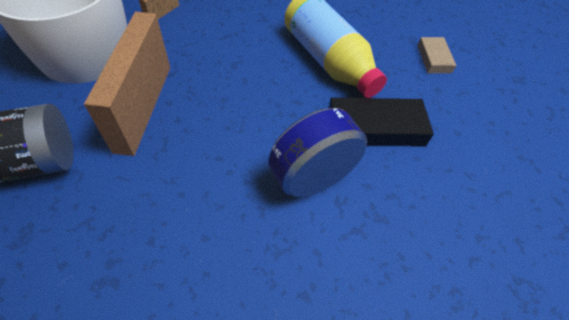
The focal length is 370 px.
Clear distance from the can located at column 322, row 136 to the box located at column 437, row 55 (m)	0.174
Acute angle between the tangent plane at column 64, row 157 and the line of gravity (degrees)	0
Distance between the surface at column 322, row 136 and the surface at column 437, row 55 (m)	0.258
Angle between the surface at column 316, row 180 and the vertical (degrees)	0
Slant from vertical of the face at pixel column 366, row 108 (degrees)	90
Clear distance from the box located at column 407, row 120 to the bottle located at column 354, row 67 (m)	0.005
